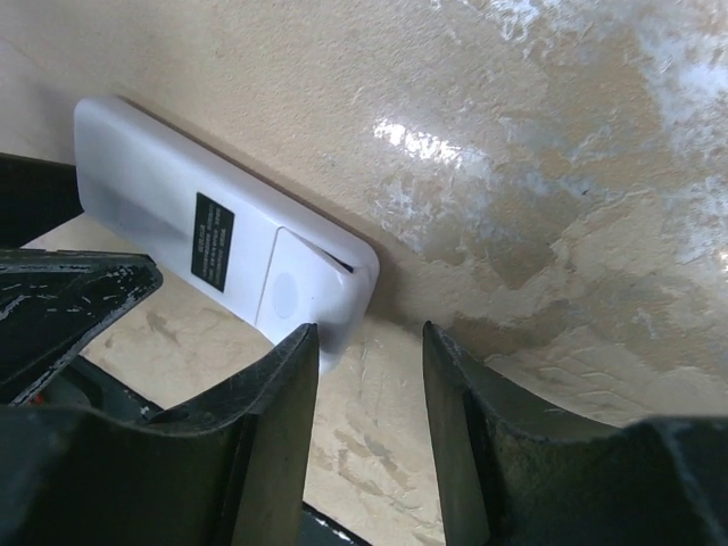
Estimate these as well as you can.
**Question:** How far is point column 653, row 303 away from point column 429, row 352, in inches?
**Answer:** ~2.5 inches

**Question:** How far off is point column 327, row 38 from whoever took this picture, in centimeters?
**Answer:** ~13.1 centimeters

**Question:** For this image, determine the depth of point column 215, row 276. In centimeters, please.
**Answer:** ~16.8 centimeters

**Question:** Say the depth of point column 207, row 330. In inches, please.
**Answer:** ~8.6 inches

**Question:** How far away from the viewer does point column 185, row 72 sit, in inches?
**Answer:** ~6.2 inches

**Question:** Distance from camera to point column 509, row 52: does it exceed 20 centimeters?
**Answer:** No

